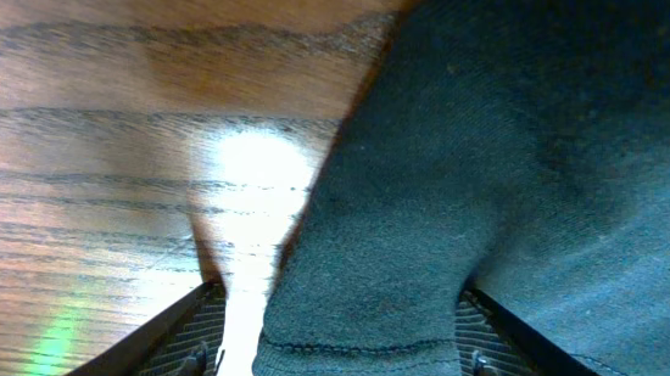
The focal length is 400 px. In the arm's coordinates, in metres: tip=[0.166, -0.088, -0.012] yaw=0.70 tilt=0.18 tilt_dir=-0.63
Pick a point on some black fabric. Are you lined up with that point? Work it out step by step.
Black fabric: at (528, 170)
Spot straight below the gripper: (340, 303)
Gap right in the image ≈ 0.035 m
Gap up in the image ≈ 0.038 m
Image right, in the arm's axes = (cos(yaw), sin(yaw)) = (cos(0.70), sin(0.70)) = (0.765, 0.644)
Image up, in the arm's axes = (-sin(yaw), cos(yaw)) = (-0.644, 0.765)
Move = gap right · image right + gap up · image up = 0.035 · (0.765, 0.644) + 0.038 · (-0.644, 0.765) = (0.002, 0.052) m
New position = tip + move = (0.166, -0.088) + (0.002, 0.052) = (0.168, -0.036) m
Length of the move = √(0.002² + 0.052²) = 0.052 m
Lined up (within 0.02 m)? 0.052 ≥ 0.02, so no
